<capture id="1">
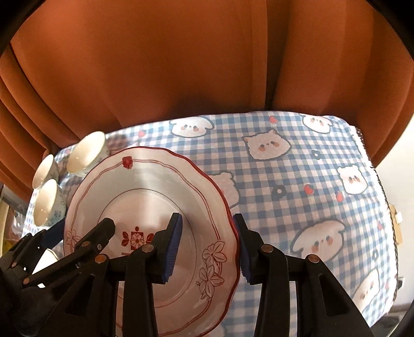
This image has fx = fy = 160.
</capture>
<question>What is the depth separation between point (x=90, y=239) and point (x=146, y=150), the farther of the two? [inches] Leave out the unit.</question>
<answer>1.5</answer>
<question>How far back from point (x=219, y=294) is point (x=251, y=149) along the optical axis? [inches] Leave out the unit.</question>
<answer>9.5</answer>
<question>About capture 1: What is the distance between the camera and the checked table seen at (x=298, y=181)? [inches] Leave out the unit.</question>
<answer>10.6</answer>
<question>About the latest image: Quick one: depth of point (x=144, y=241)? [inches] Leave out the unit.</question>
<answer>5.0</answer>
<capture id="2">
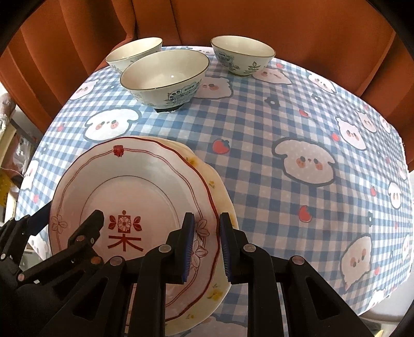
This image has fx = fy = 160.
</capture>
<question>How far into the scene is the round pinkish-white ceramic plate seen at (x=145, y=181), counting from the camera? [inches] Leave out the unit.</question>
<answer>5.9</answer>
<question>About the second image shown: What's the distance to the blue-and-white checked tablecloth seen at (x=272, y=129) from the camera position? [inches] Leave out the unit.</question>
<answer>8.7</answer>
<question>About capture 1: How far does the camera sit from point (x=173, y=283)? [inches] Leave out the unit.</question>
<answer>4.3</answer>
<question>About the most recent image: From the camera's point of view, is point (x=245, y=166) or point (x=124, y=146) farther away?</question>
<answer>point (x=245, y=166)</answer>
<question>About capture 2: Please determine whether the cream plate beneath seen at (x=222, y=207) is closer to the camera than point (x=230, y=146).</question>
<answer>yes</answer>
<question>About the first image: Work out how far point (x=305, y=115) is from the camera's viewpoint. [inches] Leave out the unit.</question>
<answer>13.4</answer>
